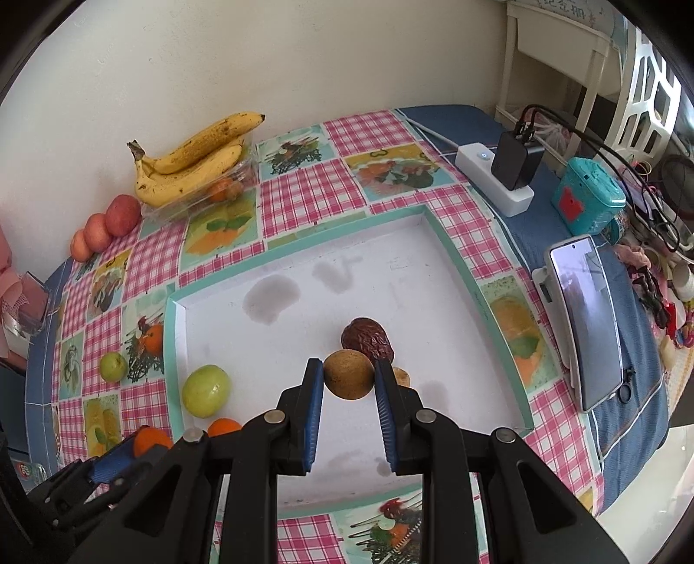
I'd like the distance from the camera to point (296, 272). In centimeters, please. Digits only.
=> 25.8
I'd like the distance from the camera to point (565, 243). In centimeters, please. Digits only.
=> 17.5
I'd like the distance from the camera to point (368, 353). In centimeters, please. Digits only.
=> 19.2
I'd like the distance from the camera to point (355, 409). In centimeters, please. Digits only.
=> 19.8
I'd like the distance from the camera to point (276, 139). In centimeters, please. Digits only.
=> 38.3
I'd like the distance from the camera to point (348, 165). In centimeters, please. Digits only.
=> 32.7
